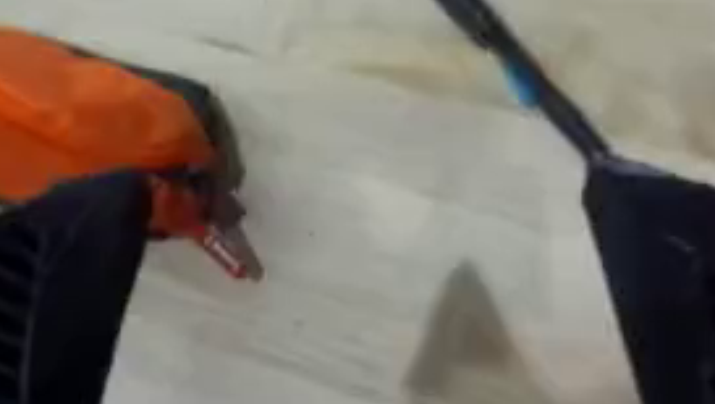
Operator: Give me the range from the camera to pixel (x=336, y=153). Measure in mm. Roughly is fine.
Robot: Somewhere near 434 mm.
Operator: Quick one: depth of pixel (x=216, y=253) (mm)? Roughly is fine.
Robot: 427 mm.
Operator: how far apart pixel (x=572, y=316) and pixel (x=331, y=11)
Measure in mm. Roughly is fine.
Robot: Roughly 177 mm.
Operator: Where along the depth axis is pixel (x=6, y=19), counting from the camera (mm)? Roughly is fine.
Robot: Looks like 494 mm.
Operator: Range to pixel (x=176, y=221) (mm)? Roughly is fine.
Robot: It's about 409 mm away.
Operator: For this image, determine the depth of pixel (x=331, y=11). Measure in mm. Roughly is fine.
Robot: It's about 448 mm away.
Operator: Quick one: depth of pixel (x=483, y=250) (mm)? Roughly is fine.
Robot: It's roughly 409 mm from the lens.
